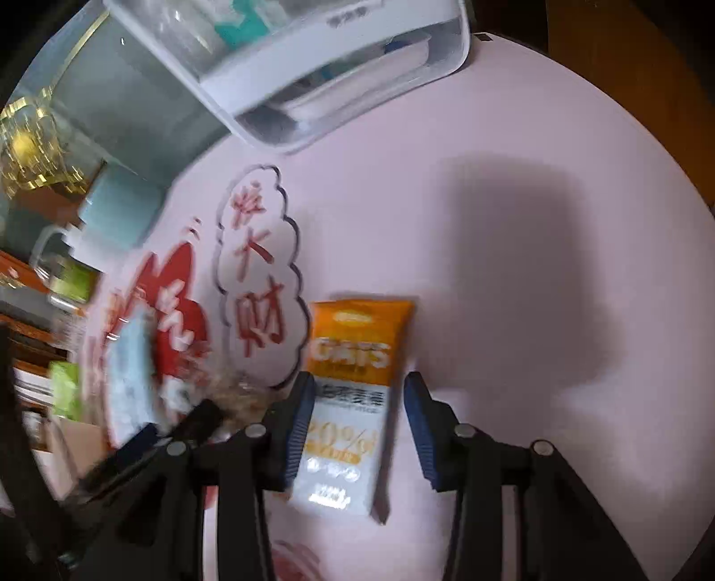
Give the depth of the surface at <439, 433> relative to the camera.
0.078 m

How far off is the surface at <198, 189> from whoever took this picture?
0.275 m

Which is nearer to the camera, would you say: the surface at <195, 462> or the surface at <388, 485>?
the surface at <195, 462>

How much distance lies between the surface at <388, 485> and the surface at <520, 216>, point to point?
0.161 m

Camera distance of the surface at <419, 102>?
0.184 m

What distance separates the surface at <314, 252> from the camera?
0.173 m

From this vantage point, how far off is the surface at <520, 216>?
0.130 m

